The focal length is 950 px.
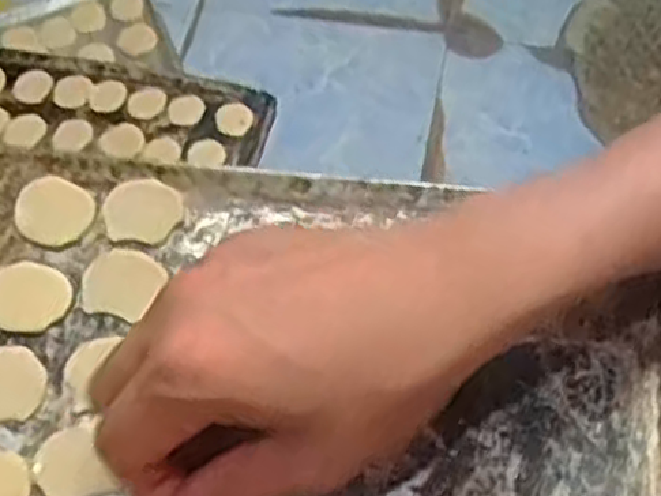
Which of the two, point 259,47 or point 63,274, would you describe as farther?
point 259,47

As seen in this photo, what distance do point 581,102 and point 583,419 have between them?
1196mm

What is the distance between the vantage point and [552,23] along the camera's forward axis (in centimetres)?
157.7

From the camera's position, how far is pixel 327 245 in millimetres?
300

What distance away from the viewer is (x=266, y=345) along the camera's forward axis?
0.28 meters

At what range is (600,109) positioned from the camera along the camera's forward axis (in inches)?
58.31

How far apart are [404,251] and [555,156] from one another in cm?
118.7

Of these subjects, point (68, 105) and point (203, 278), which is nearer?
point (203, 278)

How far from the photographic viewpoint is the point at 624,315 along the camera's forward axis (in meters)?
0.37

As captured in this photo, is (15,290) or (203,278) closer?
(203,278)

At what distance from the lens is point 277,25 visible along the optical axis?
157.2cm

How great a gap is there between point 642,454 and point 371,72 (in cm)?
122.7

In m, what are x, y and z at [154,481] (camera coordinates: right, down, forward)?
(-0.056, 0.074, 0.307)

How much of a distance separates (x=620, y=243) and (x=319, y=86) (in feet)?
4.11

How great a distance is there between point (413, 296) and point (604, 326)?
12.4cm

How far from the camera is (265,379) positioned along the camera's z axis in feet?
0.90

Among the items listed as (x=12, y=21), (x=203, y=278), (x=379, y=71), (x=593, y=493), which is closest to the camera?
(x=203, y=278)

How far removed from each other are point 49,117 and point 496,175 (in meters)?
0.80

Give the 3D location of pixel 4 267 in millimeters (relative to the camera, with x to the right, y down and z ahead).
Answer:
(-127, 9, 396)

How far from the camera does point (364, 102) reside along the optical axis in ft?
4.92

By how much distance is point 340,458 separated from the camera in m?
0.29

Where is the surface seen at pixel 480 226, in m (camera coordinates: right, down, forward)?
(0.045, -0.006, 0.287)

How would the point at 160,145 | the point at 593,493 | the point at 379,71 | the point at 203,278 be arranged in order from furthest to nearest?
1. the point at 379,71
2. the point at 160,145
3. the point at 593,493
4. the point at 203,278
